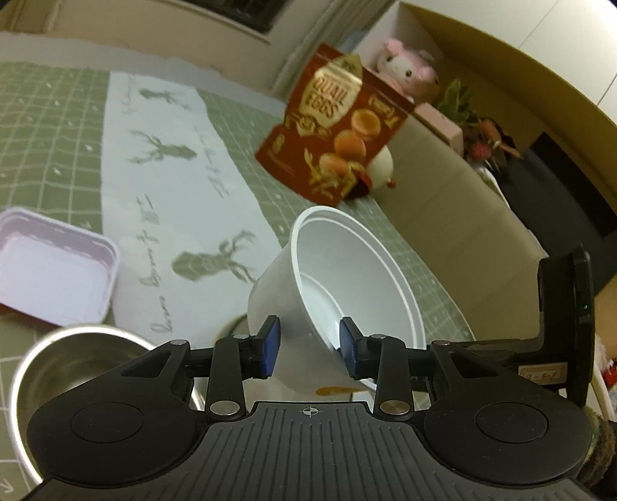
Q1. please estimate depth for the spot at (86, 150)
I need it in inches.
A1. 14.1 inches

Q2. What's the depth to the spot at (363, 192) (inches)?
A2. 31.9 inches

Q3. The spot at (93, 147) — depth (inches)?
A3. 14.8 inches

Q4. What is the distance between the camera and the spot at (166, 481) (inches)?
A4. 1.4 inches

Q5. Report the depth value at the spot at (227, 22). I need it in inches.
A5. 57.0 inches

